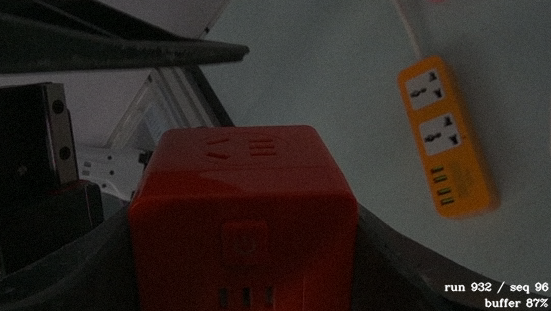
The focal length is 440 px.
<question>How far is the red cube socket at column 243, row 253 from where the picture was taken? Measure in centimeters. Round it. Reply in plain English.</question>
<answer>I'd estimate 11 cm.</answer>
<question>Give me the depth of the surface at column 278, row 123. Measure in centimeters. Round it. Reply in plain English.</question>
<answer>Close to 62 cm.</answer>
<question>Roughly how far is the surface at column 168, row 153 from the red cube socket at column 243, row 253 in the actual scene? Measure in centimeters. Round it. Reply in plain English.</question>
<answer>About 4 cm apart.</answer>
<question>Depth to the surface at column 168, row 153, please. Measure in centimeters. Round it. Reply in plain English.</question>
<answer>Somewhere near 13 cm.</answer>
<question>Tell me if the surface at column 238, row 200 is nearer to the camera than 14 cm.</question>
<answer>yes</answer>
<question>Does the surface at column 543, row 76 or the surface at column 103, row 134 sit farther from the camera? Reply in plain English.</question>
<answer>The surface at column 103, row 134, I'd say.</answer>
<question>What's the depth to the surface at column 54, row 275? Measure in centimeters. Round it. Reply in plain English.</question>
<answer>Roughly 8 cm from the viewpoint.</answer>
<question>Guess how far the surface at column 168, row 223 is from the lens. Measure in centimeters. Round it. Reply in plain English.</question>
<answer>The surface at column 168, row 223 sits about 11 cm away.</answer>
